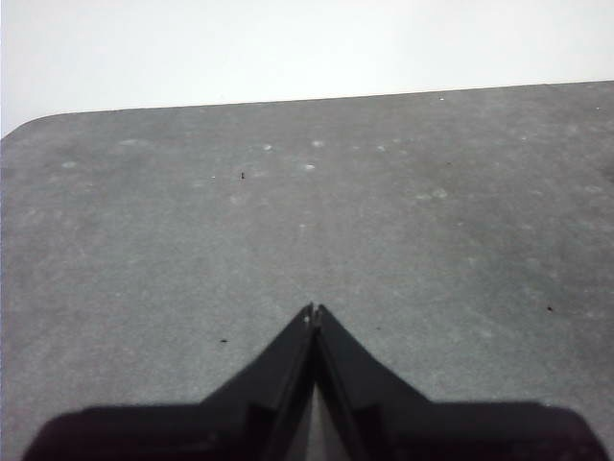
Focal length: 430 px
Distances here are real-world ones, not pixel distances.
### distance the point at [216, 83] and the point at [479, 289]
55.6 cm

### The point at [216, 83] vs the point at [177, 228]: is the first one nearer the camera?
Nope

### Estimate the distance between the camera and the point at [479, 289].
31.9 cm

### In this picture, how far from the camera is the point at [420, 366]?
26.2 cm

